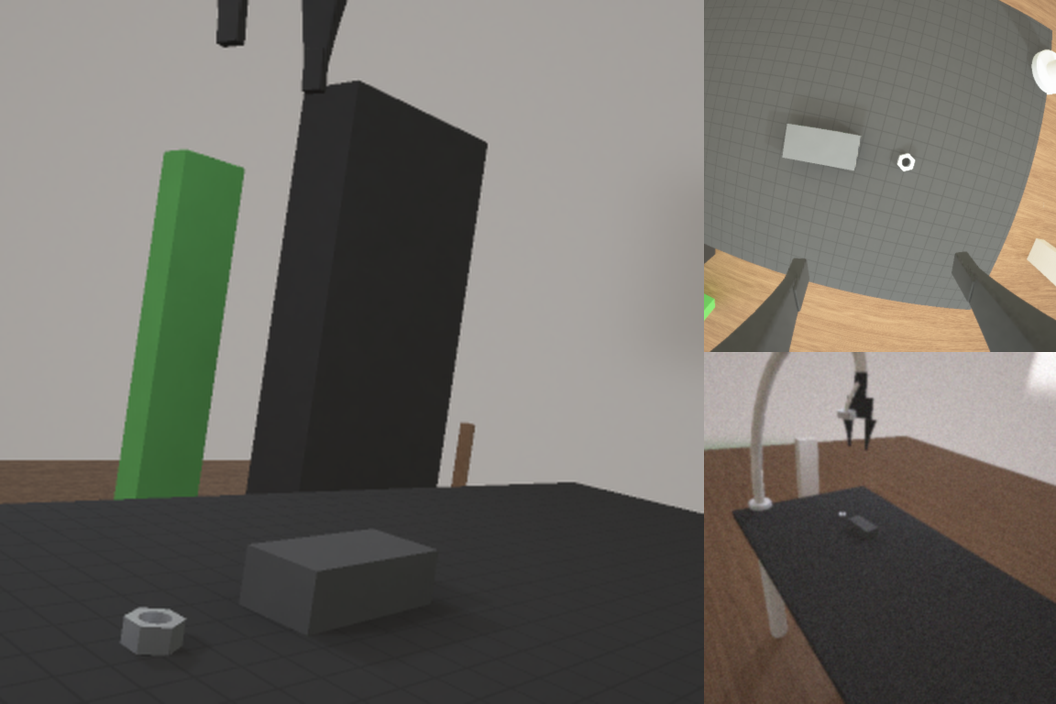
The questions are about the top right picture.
Estimate the real-world distance between the block at <821, 146> and the nut at <910, 163>.
=> about 14.8 cm
Report the depth value at the block at <821, 146>.
=> about 36.6 cm
Does the spot at <737, 248> sit beyond the 59 cm mark from the camera? Reply YES or NO.
=> NO
How far does the camera sit from the nut at <910, 163>?
=> about 40.3 cm
Give an estimate of the distance between the spot at <711, 269> and the spot at <843, 190>.
=> about 157.1 cm
Please verify whether the lens is less than 20 cm from the spot at <957, 54>. Reply YES or NO.
=> NO
distance camera the spot at <711, 269>
=> about 132.6 cm
What is the distance between the camera and the spot at <910, 223>?
=> about 43.3 cm
